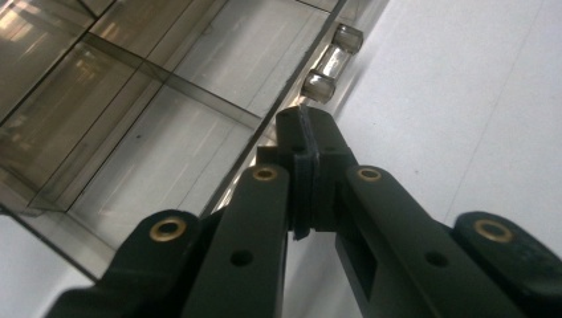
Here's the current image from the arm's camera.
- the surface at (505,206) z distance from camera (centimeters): 10.3
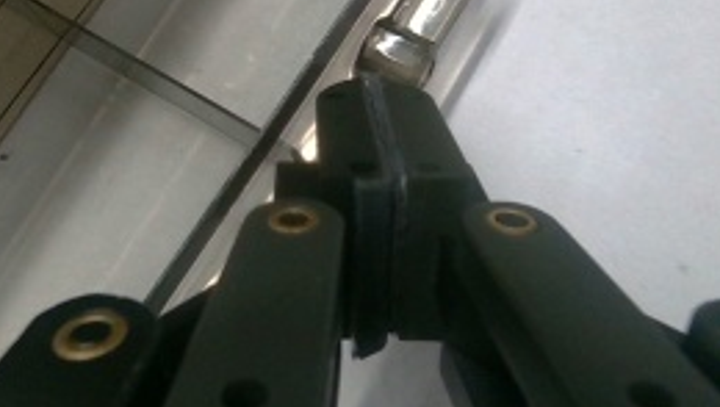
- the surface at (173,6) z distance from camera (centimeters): 12.9
